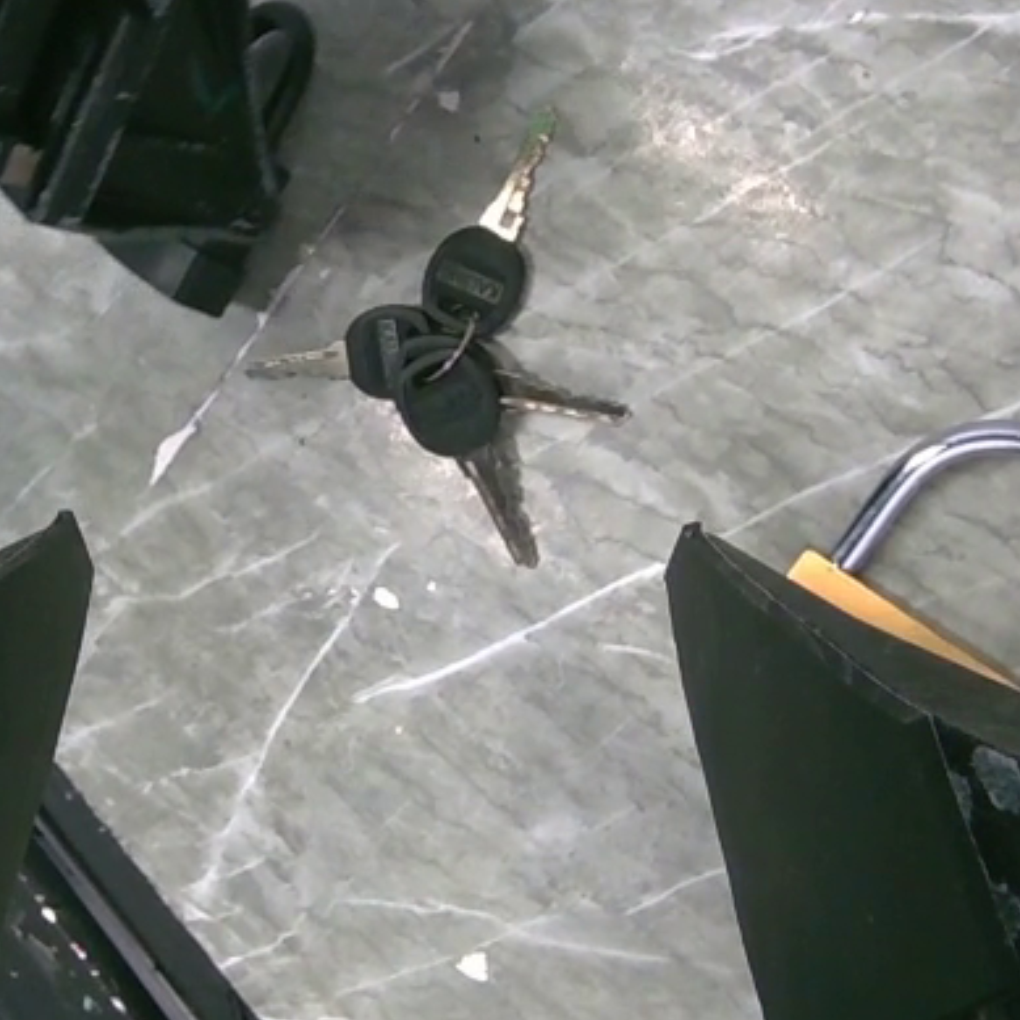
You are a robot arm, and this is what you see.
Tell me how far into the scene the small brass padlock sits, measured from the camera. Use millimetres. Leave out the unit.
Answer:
235
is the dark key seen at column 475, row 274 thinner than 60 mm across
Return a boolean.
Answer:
true
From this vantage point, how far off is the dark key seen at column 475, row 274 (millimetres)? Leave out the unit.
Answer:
280
